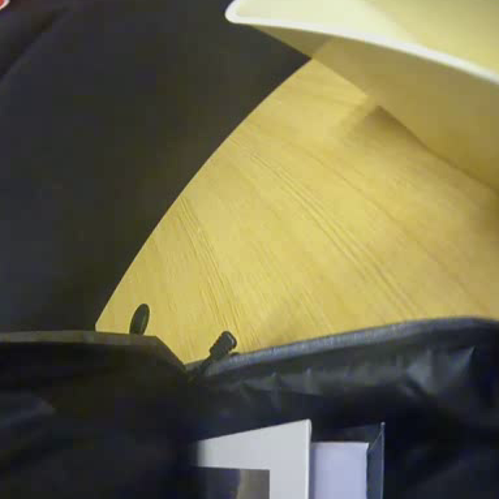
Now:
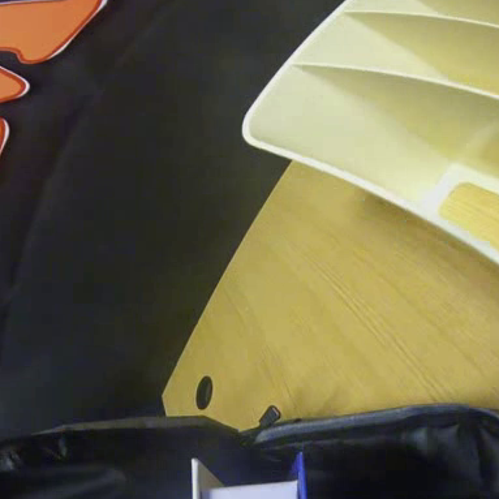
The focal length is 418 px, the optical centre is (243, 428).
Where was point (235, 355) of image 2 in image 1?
[179, 281]
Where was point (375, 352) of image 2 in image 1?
[352, 283]
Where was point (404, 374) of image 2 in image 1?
[388, 312]
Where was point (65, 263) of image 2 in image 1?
[0, 171]
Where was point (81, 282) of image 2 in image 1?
[14, 192]
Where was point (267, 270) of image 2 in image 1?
[229, 190]
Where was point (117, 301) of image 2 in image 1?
[52, 216]
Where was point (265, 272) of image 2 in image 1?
[225, 193]
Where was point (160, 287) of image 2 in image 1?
[103, 203]
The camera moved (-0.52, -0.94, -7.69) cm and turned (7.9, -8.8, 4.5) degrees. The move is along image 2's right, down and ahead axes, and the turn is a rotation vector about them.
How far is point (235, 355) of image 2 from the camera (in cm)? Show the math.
Same point in image 1: (179, 281)
Lens distortion: too large to triangulate
Estimated depth ≈ 56.3 cm
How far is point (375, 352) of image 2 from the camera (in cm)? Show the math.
Same point in image 1: (352, 283)
Lens distortion: too large to triangulate
Estimated depth ≈ 34.6 cm
